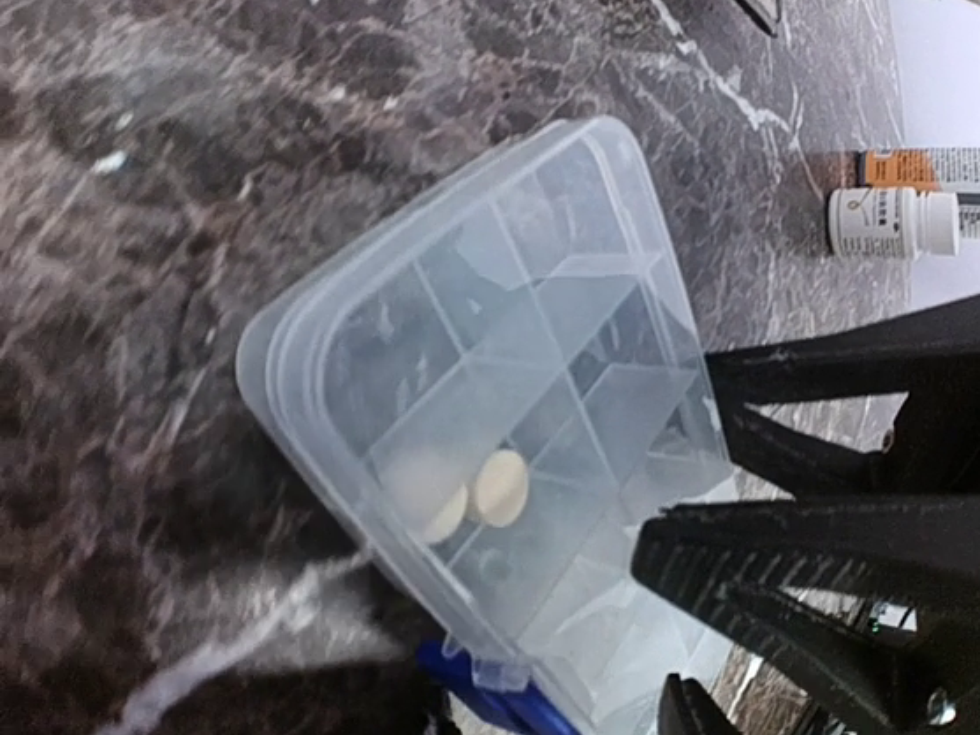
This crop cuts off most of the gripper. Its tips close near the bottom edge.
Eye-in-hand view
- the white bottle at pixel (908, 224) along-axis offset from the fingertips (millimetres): 171
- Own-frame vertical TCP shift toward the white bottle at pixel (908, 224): up
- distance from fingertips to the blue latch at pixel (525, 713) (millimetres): 17
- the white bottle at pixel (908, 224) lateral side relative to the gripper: right
